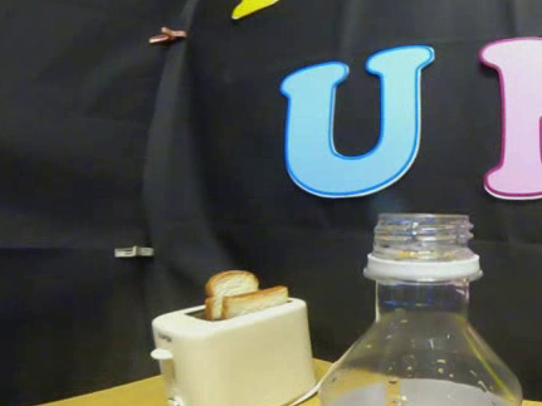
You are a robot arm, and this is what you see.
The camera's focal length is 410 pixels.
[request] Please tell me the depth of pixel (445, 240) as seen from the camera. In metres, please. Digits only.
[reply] 0.095
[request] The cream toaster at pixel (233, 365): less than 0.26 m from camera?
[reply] No
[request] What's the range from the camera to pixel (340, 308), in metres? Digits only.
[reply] 0.708
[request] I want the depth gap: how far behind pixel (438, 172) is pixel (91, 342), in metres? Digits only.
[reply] 0.401
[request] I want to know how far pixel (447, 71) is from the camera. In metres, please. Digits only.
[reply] 0.613
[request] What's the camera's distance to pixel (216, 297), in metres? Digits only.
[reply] 0.541
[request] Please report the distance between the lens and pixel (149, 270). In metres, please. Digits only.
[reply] 1.104
